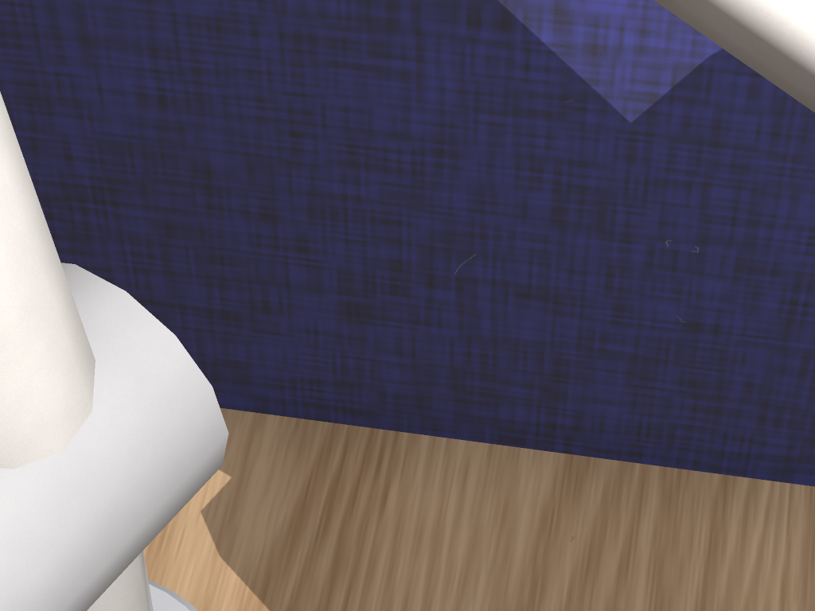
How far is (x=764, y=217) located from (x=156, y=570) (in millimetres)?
314

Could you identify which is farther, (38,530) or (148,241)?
(148,241)

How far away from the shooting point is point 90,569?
2.361ft

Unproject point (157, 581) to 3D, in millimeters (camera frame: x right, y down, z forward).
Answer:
(-112, 124, 949)

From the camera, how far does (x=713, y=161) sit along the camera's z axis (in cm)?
84.2

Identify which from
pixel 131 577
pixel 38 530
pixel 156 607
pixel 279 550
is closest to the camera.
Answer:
pixel 38 530

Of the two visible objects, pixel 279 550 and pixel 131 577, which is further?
pixel 279 550

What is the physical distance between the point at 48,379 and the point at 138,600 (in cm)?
13.6

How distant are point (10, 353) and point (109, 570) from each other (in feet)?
0.33

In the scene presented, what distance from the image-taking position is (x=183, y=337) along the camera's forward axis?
0.98 metres

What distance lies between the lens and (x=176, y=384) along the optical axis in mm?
739

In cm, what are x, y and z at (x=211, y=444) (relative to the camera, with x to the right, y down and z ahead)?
(-7.0, 5.0, 75.7)

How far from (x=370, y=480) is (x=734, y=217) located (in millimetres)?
227

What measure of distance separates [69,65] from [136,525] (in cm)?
22.1

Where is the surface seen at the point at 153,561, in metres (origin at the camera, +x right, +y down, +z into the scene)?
(-0.115, 0.115, 0.956)

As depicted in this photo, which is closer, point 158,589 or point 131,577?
point 131,577

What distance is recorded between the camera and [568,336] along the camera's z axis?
3.067 feet

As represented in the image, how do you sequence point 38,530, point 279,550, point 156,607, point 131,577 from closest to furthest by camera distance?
point 38,530
point 131,577
point 156,607
point 279,550

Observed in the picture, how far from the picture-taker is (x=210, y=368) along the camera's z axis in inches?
39.15

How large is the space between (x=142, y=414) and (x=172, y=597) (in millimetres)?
193

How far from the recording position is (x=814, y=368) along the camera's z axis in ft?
3.03

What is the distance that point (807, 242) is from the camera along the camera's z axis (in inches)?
34.13

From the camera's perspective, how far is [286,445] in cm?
100.0
